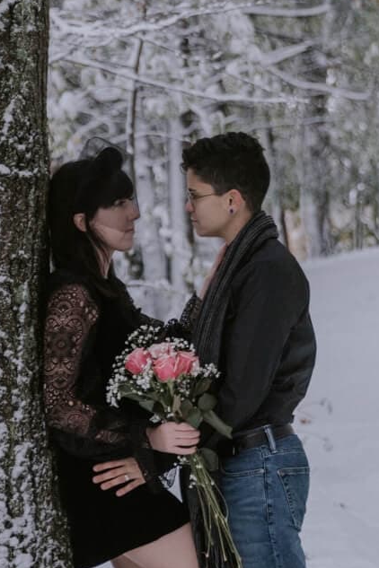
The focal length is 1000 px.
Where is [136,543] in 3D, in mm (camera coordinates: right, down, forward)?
(-161, 786, 3068)

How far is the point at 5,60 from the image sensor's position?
111 inches

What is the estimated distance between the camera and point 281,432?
3.13 metres

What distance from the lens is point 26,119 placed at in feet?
9.41

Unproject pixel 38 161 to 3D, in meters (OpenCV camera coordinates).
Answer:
(-0.45, -0.36, 2.92)

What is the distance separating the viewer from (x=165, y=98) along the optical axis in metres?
8.61

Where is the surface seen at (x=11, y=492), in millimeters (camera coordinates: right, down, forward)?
(-502, 585, 2821)

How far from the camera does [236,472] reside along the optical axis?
310 cm

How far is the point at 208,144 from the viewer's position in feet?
10.2

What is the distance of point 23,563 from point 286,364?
0.97 meters

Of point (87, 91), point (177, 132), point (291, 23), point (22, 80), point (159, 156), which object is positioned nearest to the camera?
point (22, 80)

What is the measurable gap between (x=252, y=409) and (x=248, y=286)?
0.37m

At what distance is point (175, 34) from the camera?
23.6 feet

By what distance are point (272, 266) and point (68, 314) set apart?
2.06ft

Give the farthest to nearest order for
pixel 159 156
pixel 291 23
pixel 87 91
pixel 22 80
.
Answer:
pixel 291 23 → pixel 159 156 → pixel 87 91 → pixel 22 80

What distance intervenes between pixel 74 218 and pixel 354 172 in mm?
29331

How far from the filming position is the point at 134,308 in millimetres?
3370

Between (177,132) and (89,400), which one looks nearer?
(89,400)

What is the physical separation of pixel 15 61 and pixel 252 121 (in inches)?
555

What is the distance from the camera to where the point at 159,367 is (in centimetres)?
283

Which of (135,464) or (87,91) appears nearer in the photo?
(135,464)

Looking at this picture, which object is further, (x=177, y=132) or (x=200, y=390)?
(x=177, y=132)

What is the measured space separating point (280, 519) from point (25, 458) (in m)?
0.80
